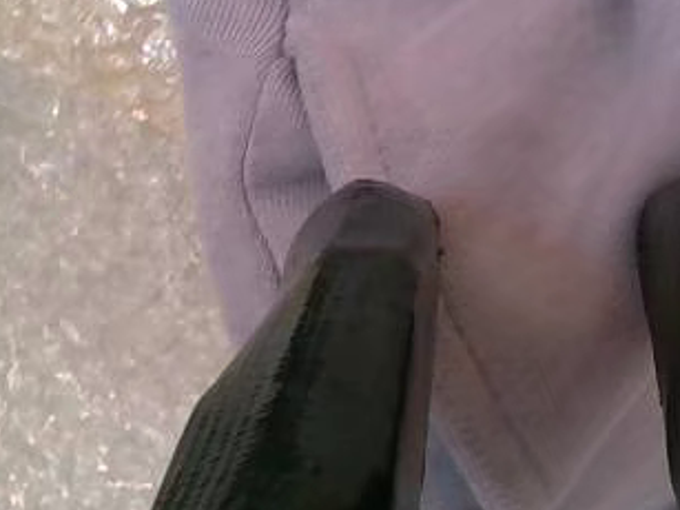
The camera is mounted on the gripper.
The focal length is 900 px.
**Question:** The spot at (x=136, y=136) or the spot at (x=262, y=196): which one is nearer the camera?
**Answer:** spot at (x=262, y=196)

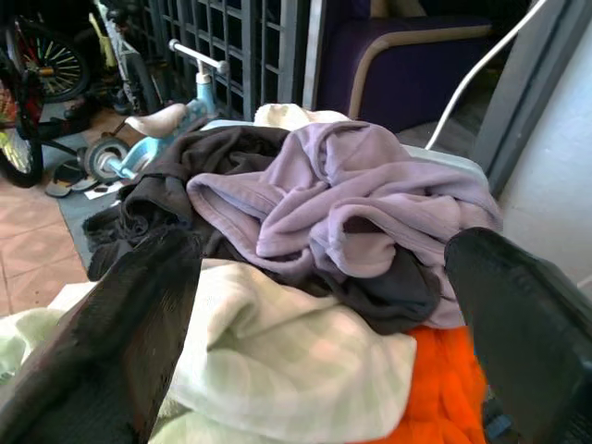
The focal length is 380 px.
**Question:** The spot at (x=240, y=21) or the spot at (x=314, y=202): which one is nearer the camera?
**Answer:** spot at (x=314, y=202)

